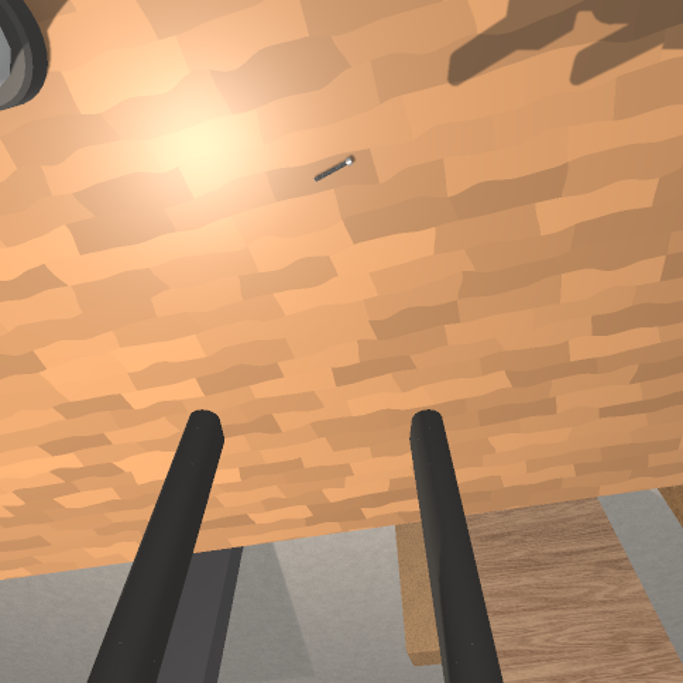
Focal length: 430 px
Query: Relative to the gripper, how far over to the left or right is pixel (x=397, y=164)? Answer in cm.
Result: 4.9 cm to the right to line up with pixel (x=397, y=164).
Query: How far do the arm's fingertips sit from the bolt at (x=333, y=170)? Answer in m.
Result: Estimated at 0.244 m.
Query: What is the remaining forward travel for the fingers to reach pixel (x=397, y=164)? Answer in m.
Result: Roughly 0.249 m ahead of the tips.
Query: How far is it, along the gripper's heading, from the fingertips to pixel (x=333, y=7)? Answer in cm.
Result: It's 24.9 cm.
